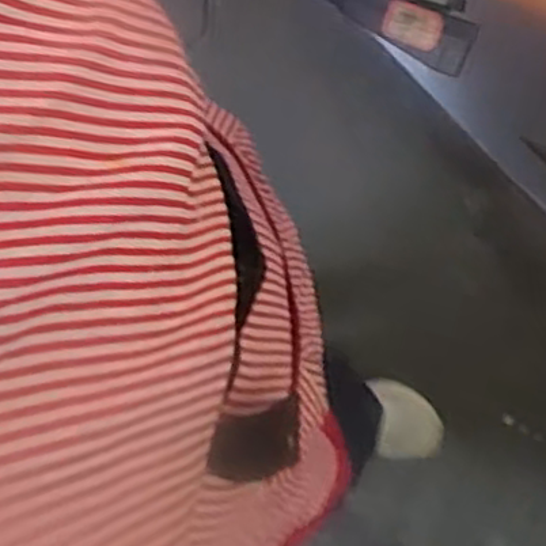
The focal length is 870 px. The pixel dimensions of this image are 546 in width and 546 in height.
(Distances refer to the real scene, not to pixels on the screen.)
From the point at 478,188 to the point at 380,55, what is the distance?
0.265 metres

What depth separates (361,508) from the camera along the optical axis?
1.313 metres

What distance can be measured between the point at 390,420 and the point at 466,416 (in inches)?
4.78

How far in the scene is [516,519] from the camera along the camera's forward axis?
50.41 inches

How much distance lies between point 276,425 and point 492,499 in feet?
3.189

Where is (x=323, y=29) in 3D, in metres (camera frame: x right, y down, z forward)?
(0.082, -0.394, 1.367)

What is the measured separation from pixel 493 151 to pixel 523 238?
24.2 centimetres

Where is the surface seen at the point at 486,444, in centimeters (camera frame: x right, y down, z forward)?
(31.6, 25.0, 129.1)

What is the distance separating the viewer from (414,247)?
1338mm

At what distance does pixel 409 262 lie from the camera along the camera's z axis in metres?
1.337

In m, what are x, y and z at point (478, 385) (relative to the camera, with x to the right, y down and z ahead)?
(0.307, 0.165, 1.295)

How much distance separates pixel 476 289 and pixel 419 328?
105 mm

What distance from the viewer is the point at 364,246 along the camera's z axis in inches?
53.10

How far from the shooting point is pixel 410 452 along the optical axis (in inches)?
49.55

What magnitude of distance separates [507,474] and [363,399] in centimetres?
24.0

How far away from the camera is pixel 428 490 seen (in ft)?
4.253

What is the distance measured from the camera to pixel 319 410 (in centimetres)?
51.6

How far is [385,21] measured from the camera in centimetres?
41.5
